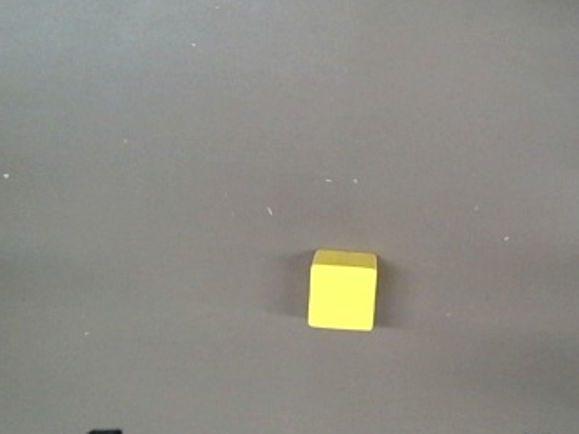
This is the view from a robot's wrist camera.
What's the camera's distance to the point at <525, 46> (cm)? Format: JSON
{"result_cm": 49.9}
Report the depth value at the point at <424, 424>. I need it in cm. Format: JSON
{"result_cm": 57.2}
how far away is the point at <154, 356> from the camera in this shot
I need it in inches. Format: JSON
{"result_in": 23.5}
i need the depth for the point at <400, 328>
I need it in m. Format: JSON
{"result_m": 0.559}
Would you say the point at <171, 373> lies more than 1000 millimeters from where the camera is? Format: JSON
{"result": false}
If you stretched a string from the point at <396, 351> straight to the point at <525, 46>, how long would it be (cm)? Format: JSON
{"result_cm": 26.9}
